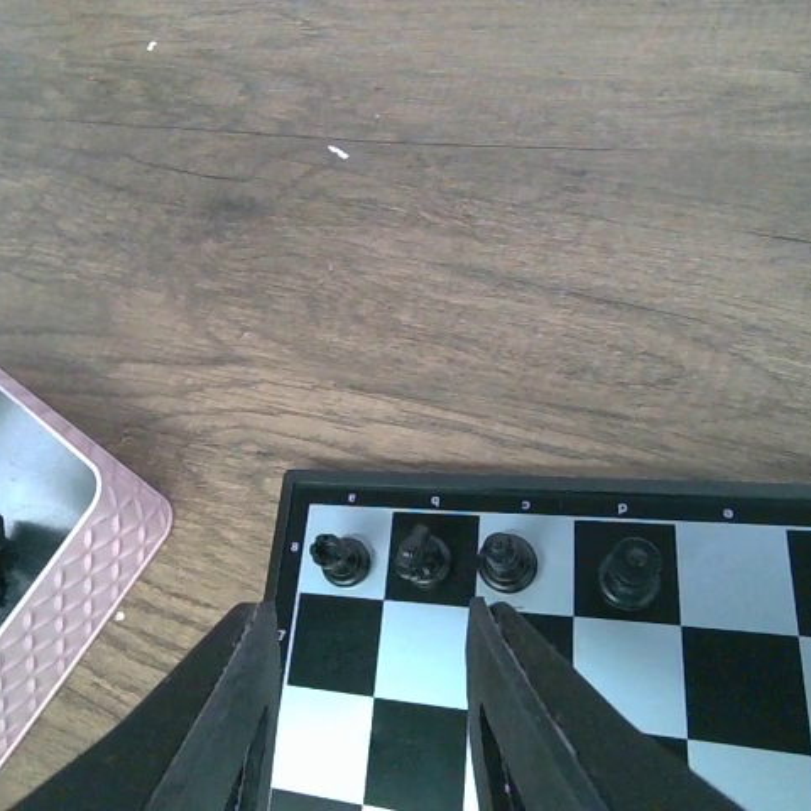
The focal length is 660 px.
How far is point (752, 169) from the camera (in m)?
0.274
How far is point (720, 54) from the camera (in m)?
0.302
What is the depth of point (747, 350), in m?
0.245
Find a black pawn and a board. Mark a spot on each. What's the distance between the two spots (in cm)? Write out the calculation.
Black pawn: pixel (631, 566), depth ~ 20.6 cm
Board: pixel (759, 668), depth ~ 19.1 cm
Difference across the image ~ 4.2 cm
Depth difference = 20.6 - 19.1 = 1.5 cm
Distance = sqrt(difference across the image**2 + depth difference**2) = sqrt(4.2**2 + 1.5**2) = 4.5 cm
